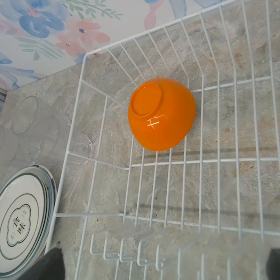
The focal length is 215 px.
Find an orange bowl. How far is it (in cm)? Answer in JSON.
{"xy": [160, 114], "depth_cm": 30.7}
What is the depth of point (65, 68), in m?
0.63
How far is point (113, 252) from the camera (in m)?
0.36
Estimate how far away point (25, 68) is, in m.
0.64
